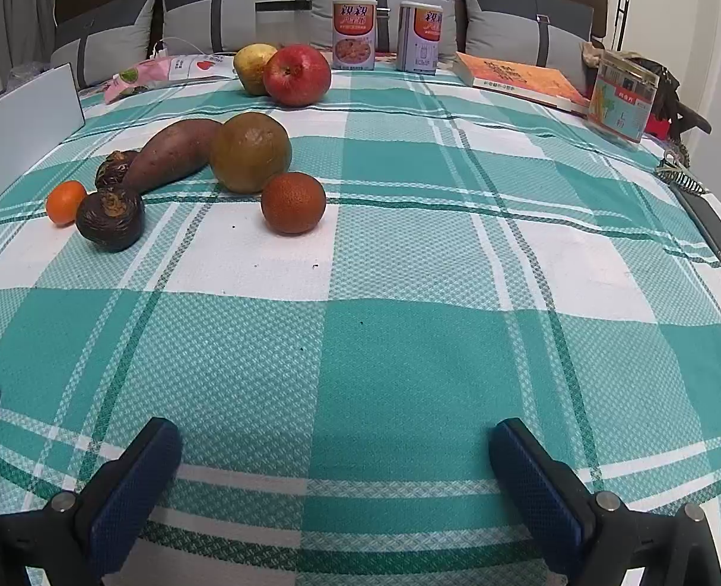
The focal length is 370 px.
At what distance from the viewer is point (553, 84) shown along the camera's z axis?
1.554 ft

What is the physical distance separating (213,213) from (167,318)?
78mm

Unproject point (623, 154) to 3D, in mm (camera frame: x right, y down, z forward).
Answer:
(340, -183, 355)

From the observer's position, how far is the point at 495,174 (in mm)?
246

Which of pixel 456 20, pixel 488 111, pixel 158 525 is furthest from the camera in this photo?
pixel 456 20

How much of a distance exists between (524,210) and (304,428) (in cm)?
18.6

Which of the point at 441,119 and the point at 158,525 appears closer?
the point at 158,525

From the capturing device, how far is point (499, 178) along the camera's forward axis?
24.1 cm

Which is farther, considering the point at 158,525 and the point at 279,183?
the point at 279,183

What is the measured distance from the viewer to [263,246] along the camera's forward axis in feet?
0.562

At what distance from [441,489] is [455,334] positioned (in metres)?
0.061

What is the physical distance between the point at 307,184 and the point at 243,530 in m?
0.146

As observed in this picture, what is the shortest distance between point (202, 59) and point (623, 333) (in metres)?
0.634

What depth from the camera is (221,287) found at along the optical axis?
0.492ft

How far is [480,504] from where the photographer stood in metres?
0.093

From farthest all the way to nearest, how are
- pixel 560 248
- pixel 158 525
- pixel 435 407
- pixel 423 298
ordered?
pixel 560 248
pixel 423 298
pixel 435 407
pixel 158 525

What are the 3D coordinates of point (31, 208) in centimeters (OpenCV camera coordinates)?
(-27.4, -7.9, 20.9)

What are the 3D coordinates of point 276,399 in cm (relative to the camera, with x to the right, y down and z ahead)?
(-2.8, 3.5, 11.5)

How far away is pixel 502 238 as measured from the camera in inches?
7.41

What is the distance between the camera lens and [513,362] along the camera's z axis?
5.17 inches

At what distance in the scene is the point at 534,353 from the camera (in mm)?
135

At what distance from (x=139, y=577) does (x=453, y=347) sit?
0.442 ft

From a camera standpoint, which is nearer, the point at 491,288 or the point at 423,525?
the point at 423,525
